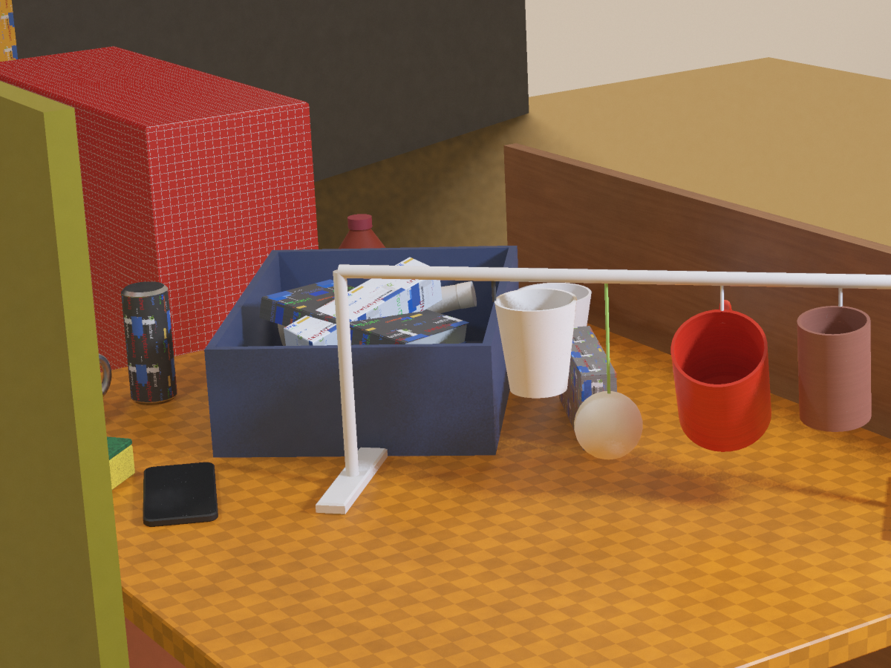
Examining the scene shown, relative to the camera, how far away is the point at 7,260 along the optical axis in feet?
4.58

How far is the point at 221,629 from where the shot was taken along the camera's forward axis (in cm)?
183.8

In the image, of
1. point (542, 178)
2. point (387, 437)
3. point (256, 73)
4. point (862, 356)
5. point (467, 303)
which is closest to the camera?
point (862, 356)

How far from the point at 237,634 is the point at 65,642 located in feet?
1.28

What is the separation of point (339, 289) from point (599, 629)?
1.543 feet

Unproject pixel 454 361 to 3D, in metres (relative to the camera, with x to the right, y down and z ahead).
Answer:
(0.010, 0.028, 2.191)

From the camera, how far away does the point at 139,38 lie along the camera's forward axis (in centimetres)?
600.7

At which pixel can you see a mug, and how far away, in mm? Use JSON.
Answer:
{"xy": [722, 361], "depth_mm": 2069}

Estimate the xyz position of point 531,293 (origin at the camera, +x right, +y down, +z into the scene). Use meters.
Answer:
(0.084, -0.040, 2.090)

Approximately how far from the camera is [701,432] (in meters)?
2.03

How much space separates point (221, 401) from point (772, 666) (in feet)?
2.39

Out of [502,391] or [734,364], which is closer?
[734,364]

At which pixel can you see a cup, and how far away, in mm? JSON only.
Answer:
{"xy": [537, 339], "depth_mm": 2029}

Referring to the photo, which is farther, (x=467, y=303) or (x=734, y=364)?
(x=467, y=303)

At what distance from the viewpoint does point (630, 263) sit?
2605 mm

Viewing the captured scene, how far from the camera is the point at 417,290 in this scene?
2356 mm

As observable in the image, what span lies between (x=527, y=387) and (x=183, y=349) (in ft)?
5.02

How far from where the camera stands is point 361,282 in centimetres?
258.5

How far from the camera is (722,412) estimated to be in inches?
78.25
